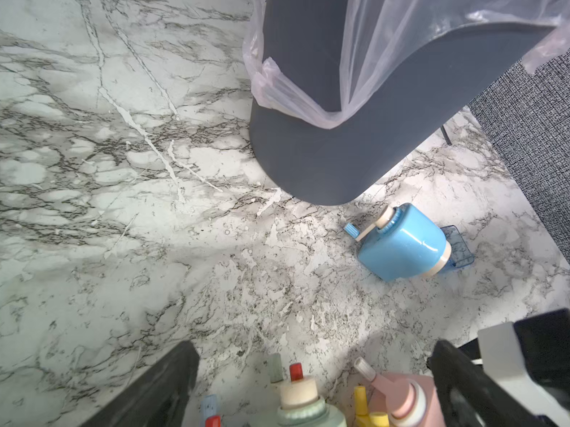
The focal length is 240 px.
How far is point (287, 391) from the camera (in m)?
0.150
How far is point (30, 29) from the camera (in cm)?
24.9
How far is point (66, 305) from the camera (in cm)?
17.8
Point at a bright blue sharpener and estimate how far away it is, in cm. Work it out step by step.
Location: (401, 249)
Endpoints: (399, 205), (418, 275)
Span in the image = √((418 - 399)² + (275 - 205)²) = 73 px
Real span ≈ 7.2 cm
Distance from the camera = focal length · real span / span in the image = 240 · 7.2 / 73 = 23.7 cm
